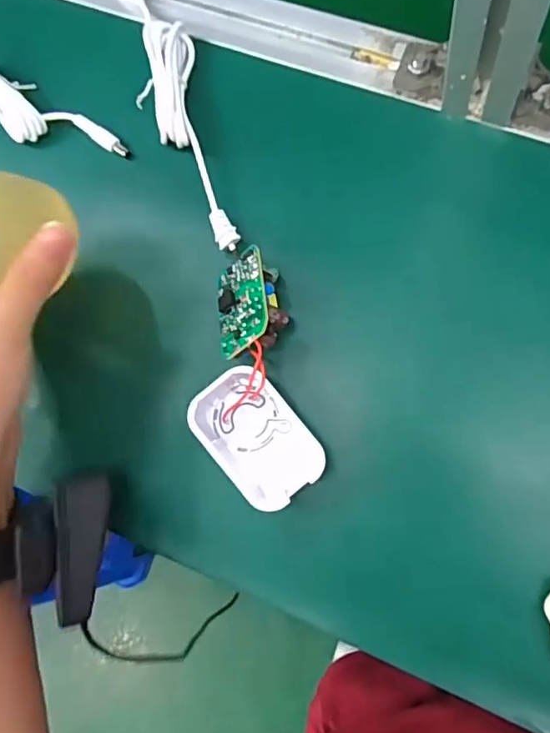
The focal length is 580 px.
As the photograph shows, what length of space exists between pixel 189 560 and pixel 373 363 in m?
0.155

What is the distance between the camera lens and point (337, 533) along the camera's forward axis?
343 mm

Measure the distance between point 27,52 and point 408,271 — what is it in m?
0.293

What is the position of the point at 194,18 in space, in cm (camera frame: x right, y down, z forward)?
(-5.0, -22.3, 37.2)

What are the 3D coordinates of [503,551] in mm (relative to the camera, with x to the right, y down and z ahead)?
(133, 107, 332)

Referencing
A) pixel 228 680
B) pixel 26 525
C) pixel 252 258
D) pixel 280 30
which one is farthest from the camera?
pixel 228 680

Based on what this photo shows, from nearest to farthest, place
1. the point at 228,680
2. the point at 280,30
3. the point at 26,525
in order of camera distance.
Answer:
the point at 26,525 → the point at 280,30 → the point at 228,680

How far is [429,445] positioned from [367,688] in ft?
0.693

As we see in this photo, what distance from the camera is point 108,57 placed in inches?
14.99

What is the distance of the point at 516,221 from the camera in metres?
0.333

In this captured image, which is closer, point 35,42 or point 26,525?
point 26,525

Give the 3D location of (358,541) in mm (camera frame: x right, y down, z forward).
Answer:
(51, 102, 344)

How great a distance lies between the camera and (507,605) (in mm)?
325

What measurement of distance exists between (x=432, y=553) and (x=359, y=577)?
46mm

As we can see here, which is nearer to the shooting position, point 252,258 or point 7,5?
point 252,258

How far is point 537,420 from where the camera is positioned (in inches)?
13.21

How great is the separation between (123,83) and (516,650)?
1.341 feet

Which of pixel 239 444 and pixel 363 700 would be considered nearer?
pixel 239 444

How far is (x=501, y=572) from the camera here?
12.99 inches

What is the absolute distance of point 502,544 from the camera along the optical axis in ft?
1.093

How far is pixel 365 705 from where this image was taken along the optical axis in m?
0.436

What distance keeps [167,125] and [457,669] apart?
0.350 meters

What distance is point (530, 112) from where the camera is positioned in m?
0.318
